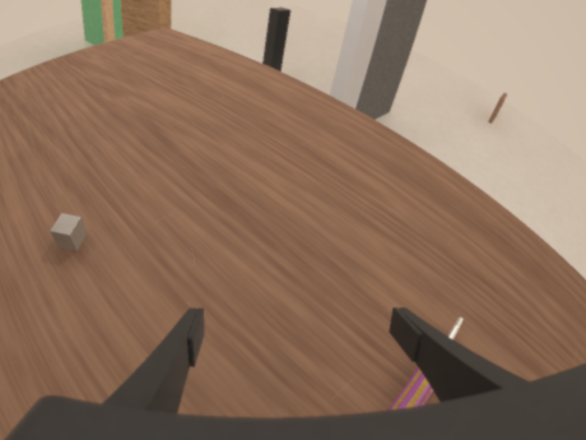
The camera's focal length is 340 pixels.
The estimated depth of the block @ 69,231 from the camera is 0.20 m.
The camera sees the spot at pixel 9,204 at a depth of 0.22 m.
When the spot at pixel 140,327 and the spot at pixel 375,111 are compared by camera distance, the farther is the spot at pixel 375,111.
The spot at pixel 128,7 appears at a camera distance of 1.32 m.
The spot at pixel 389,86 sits 1.95 m from the camera.
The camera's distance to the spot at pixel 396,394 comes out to 0.18 m.
